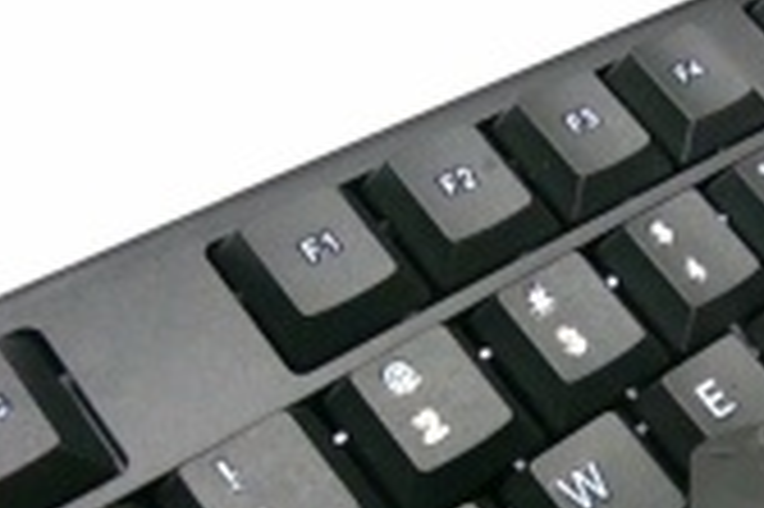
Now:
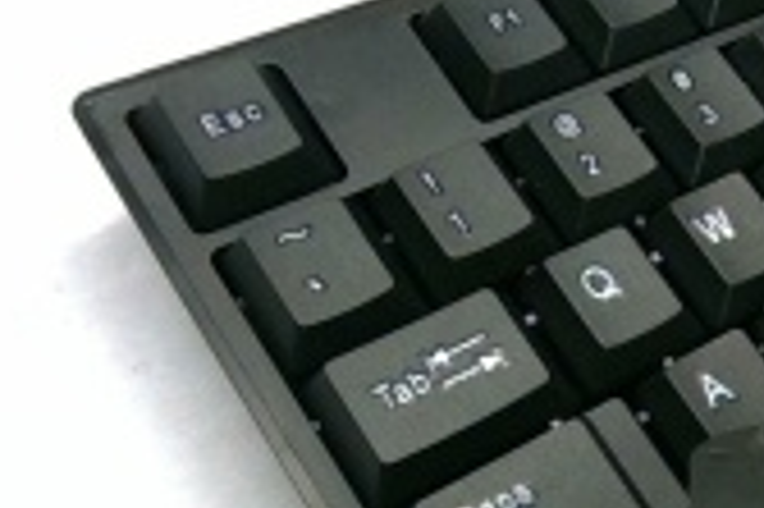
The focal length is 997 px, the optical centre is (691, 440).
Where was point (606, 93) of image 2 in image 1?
[448, 323]
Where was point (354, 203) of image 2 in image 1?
[133, 503]
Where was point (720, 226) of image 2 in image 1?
[590, 485]
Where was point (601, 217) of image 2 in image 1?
[445, 494]
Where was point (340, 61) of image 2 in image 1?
[116, 312]
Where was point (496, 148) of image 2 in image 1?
[316, 408]
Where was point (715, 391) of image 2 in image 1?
out of view
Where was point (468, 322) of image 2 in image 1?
out of view
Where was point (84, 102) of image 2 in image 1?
out of view
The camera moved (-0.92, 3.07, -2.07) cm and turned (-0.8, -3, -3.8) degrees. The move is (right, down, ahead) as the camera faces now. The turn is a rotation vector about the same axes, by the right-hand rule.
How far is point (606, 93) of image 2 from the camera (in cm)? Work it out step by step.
Same point in image 1: (448, 323)
Lens distortion: small
With the camera's turn undone = (448, 323) rotated by (0.8, 3, 3.8) degrees = (511, 296)
Shift in y = 296 - 93 = 203 px
Pixels from centre = 296 - 440 = -144 px
Depth = (focal length * move down - pixels from centre * move ahead) / shift = (997 * 3.07 - (-144) * (-2.07)) / 203 = (3060.79 - 298.08) / 203 = 2762.71 / 203 = 13.6 cm
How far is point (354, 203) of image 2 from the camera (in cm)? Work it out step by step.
Same point in image 1: (133, 503)
Lens distortion: small
With the camera's turn undone = (133, 503) rotated by (0.8, 3, 3.8) degrees = (198, 453)
Shift in y = 453 - 203 = 250 px
Pixels from centre = 453 - 440 = 13 px
Depth = (focal length * move down - pixels from centre * move ahead) / shift = (997 * 3.07 - 13 * (-2.07)) / 250 = (3060.79 - (-26.91)) / 250 = 3087.7 / 250 = 12.4 cm
